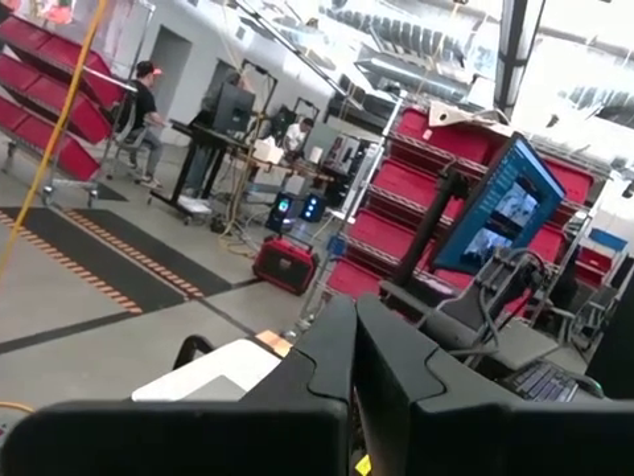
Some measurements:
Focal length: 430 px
Is point (123, 300) or point (151, 374) the nearer one?
1) point (123, 300)
2) point (151, 374)

2

Compute the depth of point (445, 127) in camera coordinates.
1) 2.51 m
2) 1.24 m
3) 0.30 m
4) 0.61 m

1

Give the depth of point (436, 328) relative to the camera.
1) 0.53 m
2) 0.13 m
3) 0.26 m
4) 1.06 m

1

Give the depth of point (428, 35) relative to the camera.
1) 1.78 m
2) 2.76 m
3) 4.29 m
4) 6.67 m

3

How much farther off is point (591, 74) than point (11, 282)?
1) 0.39 m
2) 1.60 m
3) 0.79 m

2

Let me check the distance from point (123, 300) to point (445, 127).
1) 7.20 m
2) 3.26 m
3) 4.84 m
4) 2.20 m

4

